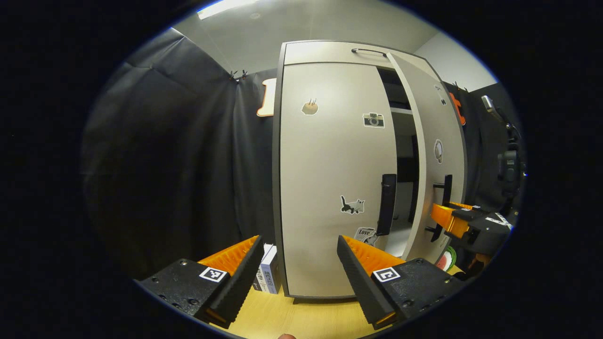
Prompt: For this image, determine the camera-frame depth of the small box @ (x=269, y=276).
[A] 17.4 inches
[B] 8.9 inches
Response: A

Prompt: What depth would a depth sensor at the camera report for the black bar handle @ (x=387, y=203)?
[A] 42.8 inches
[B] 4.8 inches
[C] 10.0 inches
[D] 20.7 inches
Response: C

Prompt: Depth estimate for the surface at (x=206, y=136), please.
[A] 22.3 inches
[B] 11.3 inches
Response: A

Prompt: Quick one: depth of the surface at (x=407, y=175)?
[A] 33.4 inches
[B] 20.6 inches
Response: B

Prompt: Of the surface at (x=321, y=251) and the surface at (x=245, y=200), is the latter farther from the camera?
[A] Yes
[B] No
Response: A

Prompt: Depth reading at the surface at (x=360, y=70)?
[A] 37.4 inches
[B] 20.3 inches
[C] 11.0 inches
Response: C

